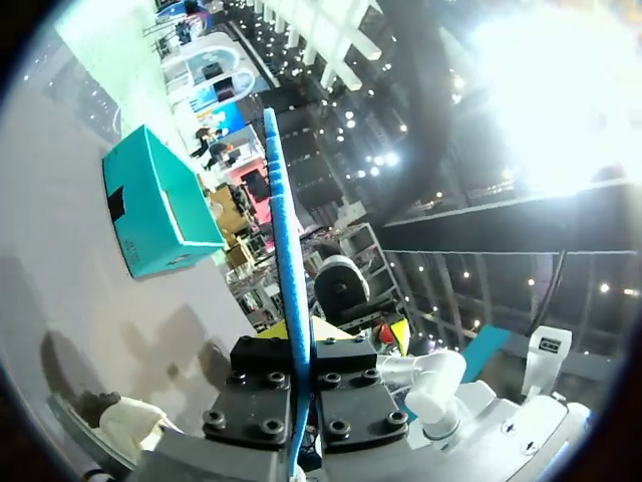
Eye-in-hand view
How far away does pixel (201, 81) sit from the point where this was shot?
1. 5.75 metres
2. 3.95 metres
2
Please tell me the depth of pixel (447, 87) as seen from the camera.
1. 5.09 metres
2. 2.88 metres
2
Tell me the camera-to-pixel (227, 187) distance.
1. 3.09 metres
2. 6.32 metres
1
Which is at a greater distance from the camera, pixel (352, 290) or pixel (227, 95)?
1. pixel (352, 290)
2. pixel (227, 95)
2
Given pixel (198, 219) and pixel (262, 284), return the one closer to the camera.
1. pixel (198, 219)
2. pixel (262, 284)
1
